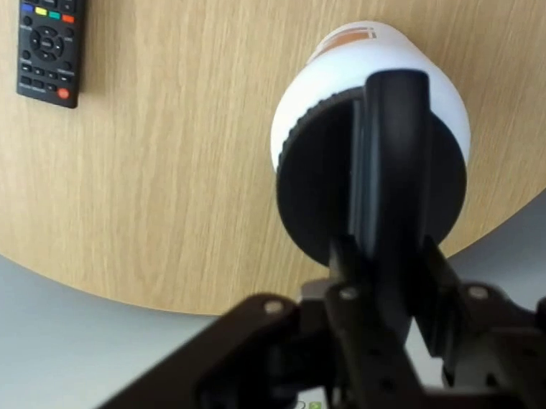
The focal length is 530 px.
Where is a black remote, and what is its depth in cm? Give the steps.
Location: (62, 16)
Endpoints: (19, 26), (82, 31)
Size in pixels = √((82 − 19)² + (31 − 26)²) = 63 px
Physical size ≈ 5.1 cm
Distance from the camera = focal length × physical size / size in pixels = 530 × 5.1 / 63 = 42.9 cm
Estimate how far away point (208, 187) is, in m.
0.479
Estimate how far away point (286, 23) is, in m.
0.414
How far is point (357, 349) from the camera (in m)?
0.098
